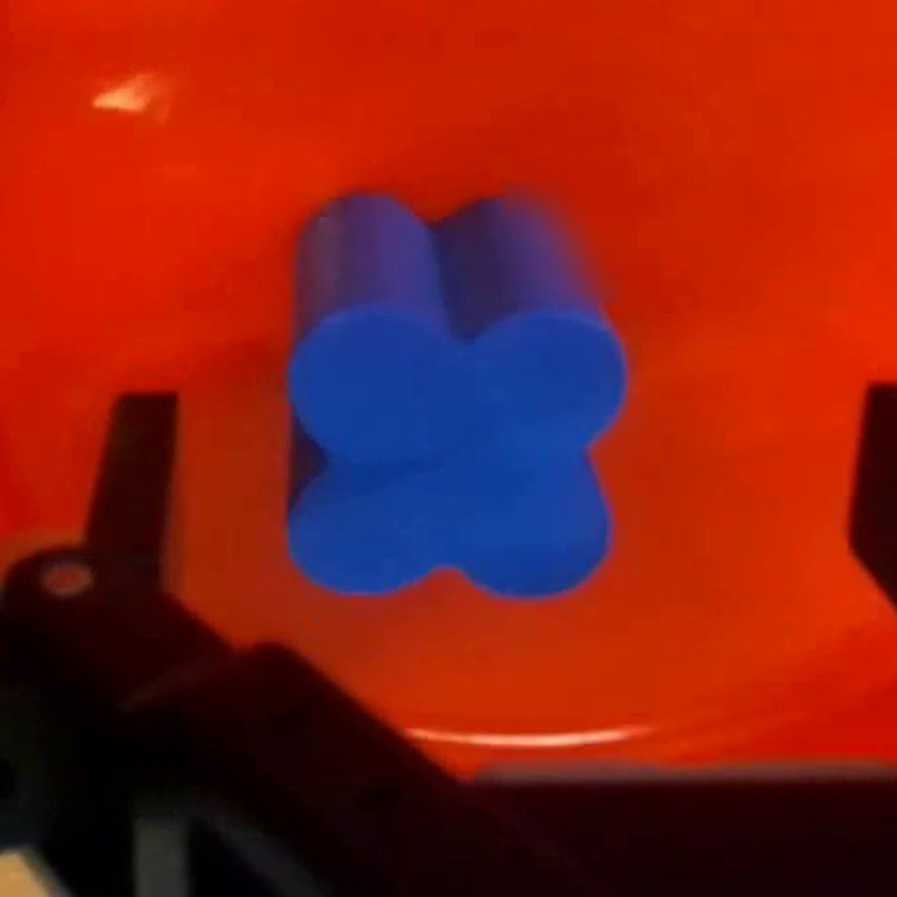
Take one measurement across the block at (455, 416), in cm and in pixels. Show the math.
Actual span ≈ 4.4 cm
Edge pixels: (452, 572), (461, 210)
Span in pixels = sqrt((461 - 452)^2 + (572 - 210)^2) = 362 px
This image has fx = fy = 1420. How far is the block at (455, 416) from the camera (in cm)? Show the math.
Depth = focal length * actual span / span in pixels = 1420 * 4.4 / 362 = 17.3 cm
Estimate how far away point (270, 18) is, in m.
0.172
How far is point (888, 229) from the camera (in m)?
0.172
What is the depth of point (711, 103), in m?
0.170
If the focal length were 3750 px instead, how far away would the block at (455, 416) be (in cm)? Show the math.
Depth = focal length * actual span / span in pixels = 3750 * 4.4 / 362 = 45.6 cm
